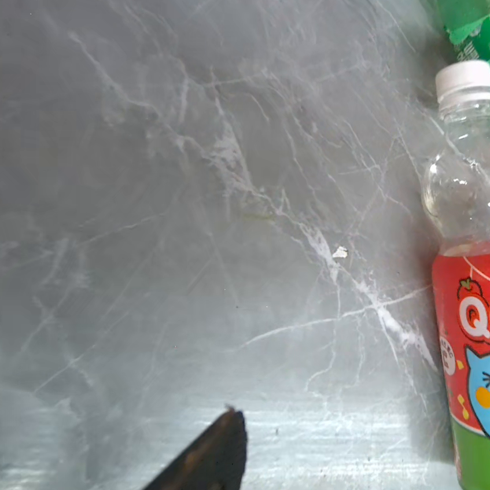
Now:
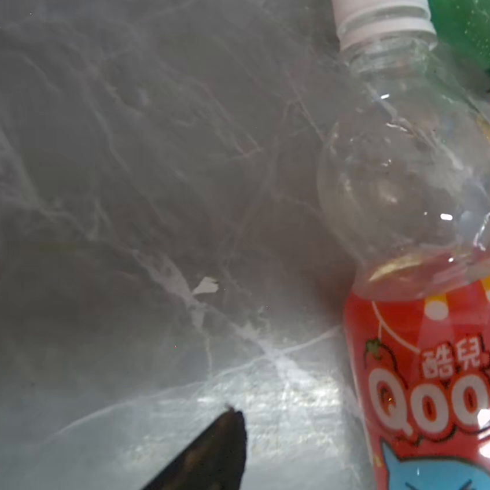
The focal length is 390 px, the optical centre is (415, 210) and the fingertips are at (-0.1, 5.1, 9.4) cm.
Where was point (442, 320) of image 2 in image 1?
out of view
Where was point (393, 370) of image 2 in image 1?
[479, 296]
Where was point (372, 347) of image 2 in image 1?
[465, 283]
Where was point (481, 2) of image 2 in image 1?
out of view
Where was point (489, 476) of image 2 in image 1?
out of view
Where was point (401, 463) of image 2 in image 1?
[480, 358]
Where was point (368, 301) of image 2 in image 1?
[458, 256]
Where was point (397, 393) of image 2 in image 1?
[481, 311]
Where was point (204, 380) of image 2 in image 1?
[334, 318]
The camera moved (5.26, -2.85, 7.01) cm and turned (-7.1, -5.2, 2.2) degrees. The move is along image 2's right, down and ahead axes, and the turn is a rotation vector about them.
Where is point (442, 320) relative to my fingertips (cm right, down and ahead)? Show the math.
In image 1: out of view, so can't triangulate
Depth ≈ 10.6 cm
Right of the camera ≈ 0.7 cm
Down from the camera ≈ 2.8 cm
From the fingertips = (right, down, depth) - fingertips = (0.7, 2.8, 10.6) - (-0.1, 5.1, 9.4) = (0.8, -2.3, 1.2) cm
Between the fingers? no
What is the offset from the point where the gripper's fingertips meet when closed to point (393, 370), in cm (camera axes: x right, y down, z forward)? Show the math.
In image 1: (479, 296)
Lens distortion: small
Without the rotation = (479, 296) rotated by (7.1, 5.2, -2.2) degrees = (517, 244)
Parallax in y = 244 - 370 = -126 px
Pixels from centre = 244 - 210 = 34 px
Depth = (focal length × move down - pixels from centre × move ahead) / parallax = (390 × (-2.85) - 34 × 7.01) / (-126) = (-1111.5 - 238.34) / (-126) = -1349.84 / (-126) = 10.7 cm
Right of the camera ≈ -0.6 cm
Down from the camera ≈ 4.1 cm
From the fingertips = (right, down, depth) - fingertips = (-0.6, 4.1, 10.7) - (-0.1, 5.1, 9.4) = (-0.5, -1.0, 1.3) cm
Between the fingers? no
